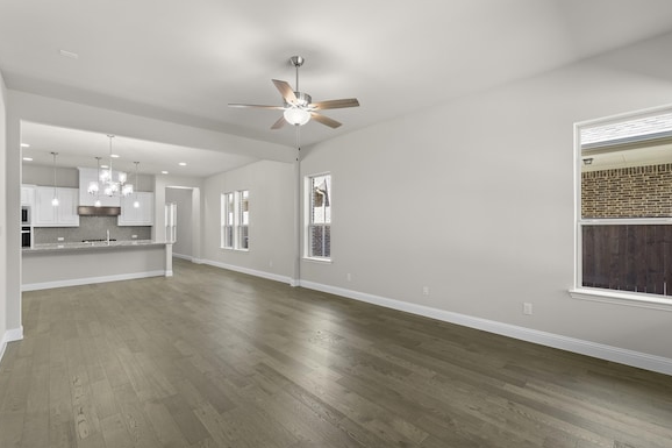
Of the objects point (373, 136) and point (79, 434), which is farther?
point (373, 136)

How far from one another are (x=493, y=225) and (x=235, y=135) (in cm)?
430

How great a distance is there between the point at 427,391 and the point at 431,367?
442 mm

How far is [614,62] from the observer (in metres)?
2.79

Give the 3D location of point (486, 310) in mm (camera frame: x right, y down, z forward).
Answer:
(1850, 1051, 3670)

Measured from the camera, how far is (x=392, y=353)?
3.10m

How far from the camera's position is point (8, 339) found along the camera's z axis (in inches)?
140

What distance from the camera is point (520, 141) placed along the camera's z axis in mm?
3375

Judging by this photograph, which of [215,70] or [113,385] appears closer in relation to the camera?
[113,385]

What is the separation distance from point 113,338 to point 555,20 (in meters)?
5.39

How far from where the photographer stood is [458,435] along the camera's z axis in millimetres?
1875

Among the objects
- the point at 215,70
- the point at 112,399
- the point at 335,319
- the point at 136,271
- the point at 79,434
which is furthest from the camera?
the point at 136,271

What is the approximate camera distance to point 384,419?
204 centimetres

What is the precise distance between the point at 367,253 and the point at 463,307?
1762 millimetres

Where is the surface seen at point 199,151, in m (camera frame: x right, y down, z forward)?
(-2.80, -1.49, 6.46)

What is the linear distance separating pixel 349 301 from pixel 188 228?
8.58 m

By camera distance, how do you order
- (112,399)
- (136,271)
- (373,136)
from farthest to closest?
(136,271) > (373,136) > (112,399)

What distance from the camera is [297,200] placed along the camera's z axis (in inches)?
257

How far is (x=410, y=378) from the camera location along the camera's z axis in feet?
8.45

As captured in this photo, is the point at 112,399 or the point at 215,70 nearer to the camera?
the point at 112,399

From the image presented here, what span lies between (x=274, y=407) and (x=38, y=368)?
238 centimetres

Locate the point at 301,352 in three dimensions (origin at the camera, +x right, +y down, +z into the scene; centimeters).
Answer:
(-34, 131, 317)

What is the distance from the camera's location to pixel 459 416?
6.77ft
